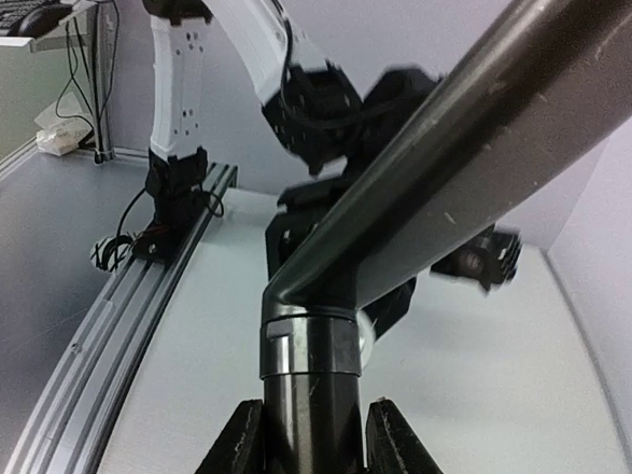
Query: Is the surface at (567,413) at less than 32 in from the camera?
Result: yes
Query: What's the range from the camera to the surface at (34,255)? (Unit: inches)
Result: approx. 19.1 in
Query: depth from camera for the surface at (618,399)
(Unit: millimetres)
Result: approx. 450 mm
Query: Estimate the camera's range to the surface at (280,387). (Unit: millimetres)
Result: approx. 86 mm
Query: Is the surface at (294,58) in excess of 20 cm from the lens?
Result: yes
